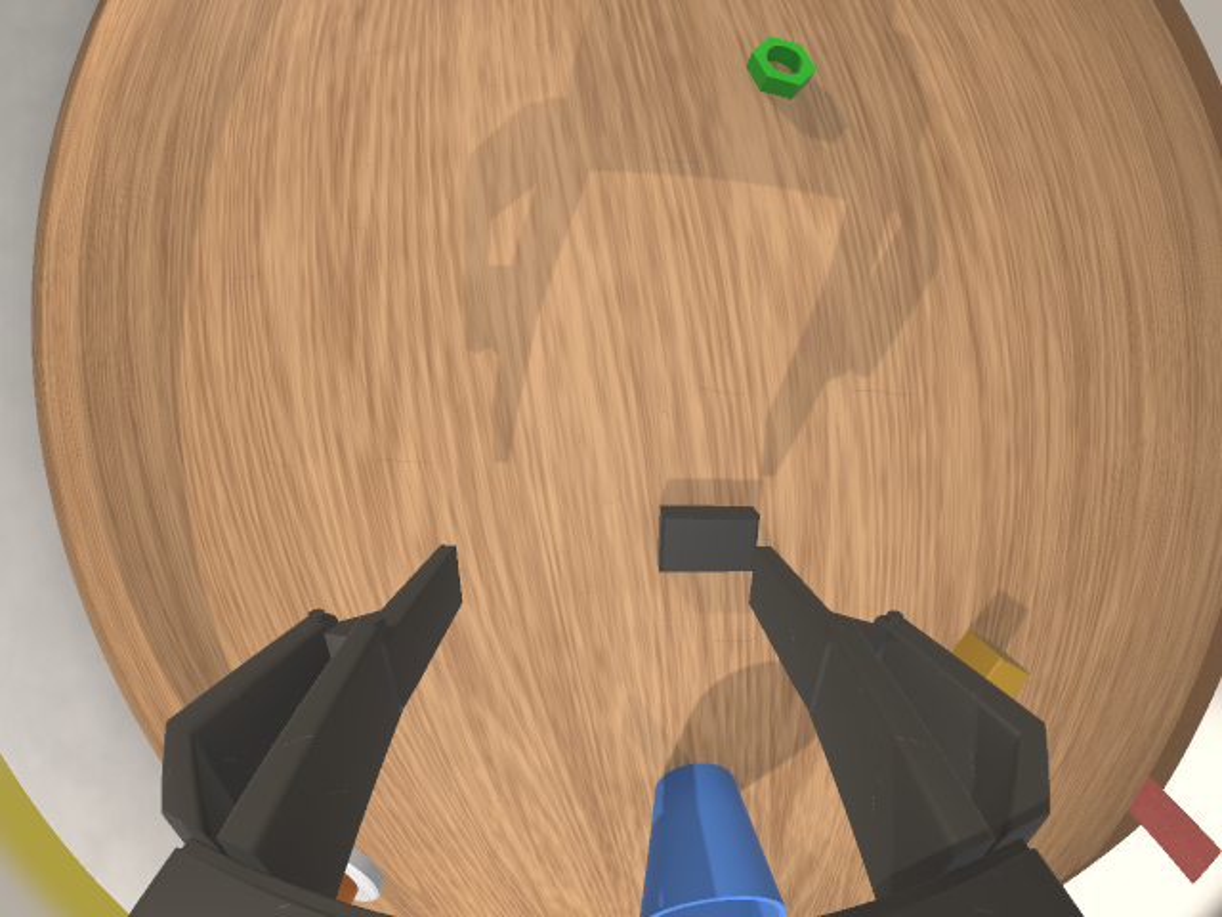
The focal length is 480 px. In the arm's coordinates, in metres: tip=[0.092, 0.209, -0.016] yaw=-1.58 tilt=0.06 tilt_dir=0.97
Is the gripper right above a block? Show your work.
Block: at (707, 537)
Going straight down, the gripper lands at: (611, 531)
Error right in the image ≈ 0.039 m
Error up in the image ≈ 0.003 m
Image right, in the arm's axes = (cos(yaw), sin(yaw)) = (cos(-1.58), sin(-1.58)) = (-0.009, -1.000)
Image up, in the arm's axes = (-sin(yaw), cos(yaw)) = (1.000, -0.009)
Move = error right × image right + error up × image up = 0.039 × (-0.009, -1.000) + 0.003 × (1.000, -0.009) = (0.003, -0.039) m
Target = tip + move = (0.092, 0.209) + (0.003, -0.039) = (0.095, 0.170) m
Distance to move = √(0.003² + (-0.039)²) = 0.039 m
Lined up (within 0.02 m)? 0.039 ≥ 0.02, so no
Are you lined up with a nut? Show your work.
Nut: at (789, 60)
Going straight down, the gripper lands at: (611, 531)
Error right in the image ≈ 0.079 m
Error up in the image ≈ 0.217 m
Image right, in the arm's axes = (cos(yaw), sin(yaw)) = (cos(-1.58), sin(-1.58)) = (-0.009, -1.000)
Image up, in the arm's axes = (-sin(yaw), cos(yaw)) = (1.000, -0.009)
Move = error right × image right + error up × image up = 0.079 × (-0.009, -1.000) + 0.217 × (1.000, -0.009) = (0.216, -0.081) m
Target = tip + move = (0.092, 0.209) + (0.216, -0.081) = (0.308, 0.128) m
Distance to move = √(0.216² + (-0.081)²) = 0.231 m
Lined up (within 0.02 m)? 0.231 ≥ 0.02, so no
